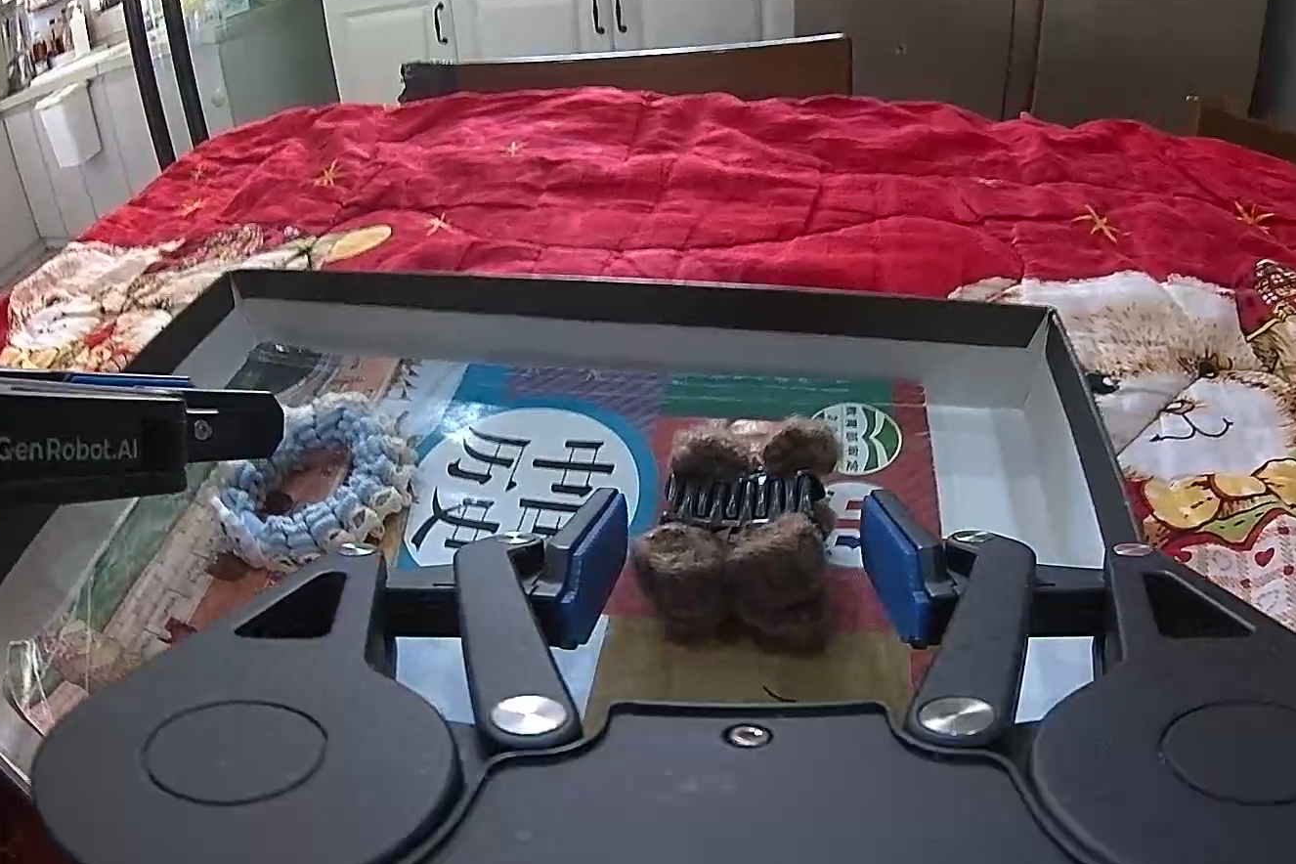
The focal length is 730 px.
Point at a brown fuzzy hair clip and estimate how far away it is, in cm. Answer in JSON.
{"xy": [737, 551], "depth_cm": 15.1}
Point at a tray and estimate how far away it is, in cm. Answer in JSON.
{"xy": [965, 410], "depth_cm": 22.3}
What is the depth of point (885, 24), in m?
1.203
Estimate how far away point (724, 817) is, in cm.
4.5
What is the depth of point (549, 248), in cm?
33.3
